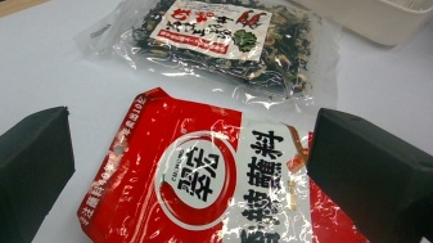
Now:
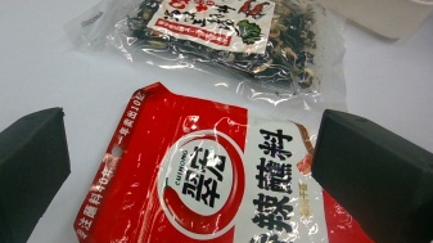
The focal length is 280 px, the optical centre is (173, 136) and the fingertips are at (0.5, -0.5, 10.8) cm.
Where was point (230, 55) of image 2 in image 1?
[227, 63]
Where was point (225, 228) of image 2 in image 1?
[216, 220]
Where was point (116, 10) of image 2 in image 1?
[122, 22]
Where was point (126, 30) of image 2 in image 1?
[131, 40]
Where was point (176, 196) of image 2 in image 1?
[172, 190]
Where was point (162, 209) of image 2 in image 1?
[158, 202]
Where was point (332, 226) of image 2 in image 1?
[316, 220]
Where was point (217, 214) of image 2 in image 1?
[210, 207]
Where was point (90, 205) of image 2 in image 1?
[93, 196]
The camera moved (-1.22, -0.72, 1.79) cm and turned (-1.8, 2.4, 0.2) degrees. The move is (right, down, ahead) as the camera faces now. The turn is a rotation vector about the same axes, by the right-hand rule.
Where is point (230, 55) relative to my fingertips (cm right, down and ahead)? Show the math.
Match in image 1: (227, 63)
Lens distortion: small
Without the rotation = (227, 63) rotated by (1.8, -2.4, -0.2) degrees = (215, 54)
Shift in x = 215 - 230 = -15 px
Pixels from centre = 215 - 173 = 42 px
Depth = (focal length * move right - pixels from centre * move ahead) / shift = (280 * (-1.22) - 42 * 1.79) / (-15) = (-341.6 - 75.18) / (-15) = -416.78 / (-15) = 27.8 cm
Right of the camera = (x - centre x) * depth / focal length = (230 - 173) * 27.8 / 280 = 5.7 cm
Down from the camera = (y - centre y) * depth / focal length = (55 - 136) * 27.8 / 280 = -8.0 cm
From the fingertips = (right, down, depth) - fingertips = (5.7, -8.0, 27.8) - (0.5, -0.5, 10.8) = (5.2, -7.5, 17.0) cm
Between the fingers? no
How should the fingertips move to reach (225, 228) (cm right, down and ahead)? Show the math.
Match in image 1: (216, 220)
Lens distortion: small
Without the rotation = (216, 220) rotated by (1.8, -2.4, -0.2) degrees = (204, 210)
Shift in x = 204 - 225 = -21 px
Pixels from centre = 204 - 173 = 31 px
Depth = (focal length * move right - pixels from centre * move ahead) / shift = (280 * (-1.22) - 31 * 1.79) / (-21) = (-341.6 - 55.49) / (-21) = -397.09 / (-21) = 18.9 cm
Right of the camera = (x - centre x) * depth / focal length = (225 - 173) * 18.9 / 280 = 3.5 cm
Down from the camera = (y - centre y) * depth / focal length = (228 - 136) * 18.9 / 280 = 6.2 cm
From the fingertips = (right, down, depth) - fingertips = (3.5, 6.2, 18.9) - (0.5, -0.5, 10.8) = (3.0, 6.7, 8.1) cm
Between the fingers? no
